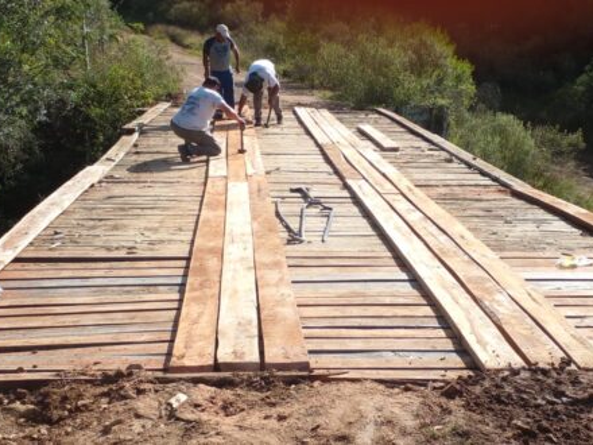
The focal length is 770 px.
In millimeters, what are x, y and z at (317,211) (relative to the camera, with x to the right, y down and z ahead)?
(167, -91, 6155)

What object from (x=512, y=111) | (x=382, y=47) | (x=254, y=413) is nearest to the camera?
(x=254, y=413)

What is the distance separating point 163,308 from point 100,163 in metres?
4.04

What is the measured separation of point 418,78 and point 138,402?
12.0 metres

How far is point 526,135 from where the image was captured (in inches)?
560

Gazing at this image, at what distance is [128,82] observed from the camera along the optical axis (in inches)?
495

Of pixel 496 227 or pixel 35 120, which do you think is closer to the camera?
pixel 496 227

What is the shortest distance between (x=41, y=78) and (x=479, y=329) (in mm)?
9375

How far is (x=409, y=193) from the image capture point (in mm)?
6698

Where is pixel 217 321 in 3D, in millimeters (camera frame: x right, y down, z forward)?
(-385, 485, 3785)

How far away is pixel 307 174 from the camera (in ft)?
24.9

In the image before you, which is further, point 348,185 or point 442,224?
point 348,185

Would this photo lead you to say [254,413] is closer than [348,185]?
Yes

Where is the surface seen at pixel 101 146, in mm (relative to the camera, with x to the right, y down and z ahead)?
(-3003, -1174, 11965)

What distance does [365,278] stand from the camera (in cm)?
457

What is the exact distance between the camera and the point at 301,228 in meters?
5.48

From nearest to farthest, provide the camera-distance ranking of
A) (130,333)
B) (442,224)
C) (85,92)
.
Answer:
(130,333) < (442,224) < (85,92)

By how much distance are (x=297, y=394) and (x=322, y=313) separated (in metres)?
0.84

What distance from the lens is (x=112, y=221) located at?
5750 mm

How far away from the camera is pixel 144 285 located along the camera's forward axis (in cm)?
441

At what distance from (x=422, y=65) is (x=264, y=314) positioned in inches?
473

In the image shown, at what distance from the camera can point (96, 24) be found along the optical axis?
52.5ft

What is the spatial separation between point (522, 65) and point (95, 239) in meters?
23.4
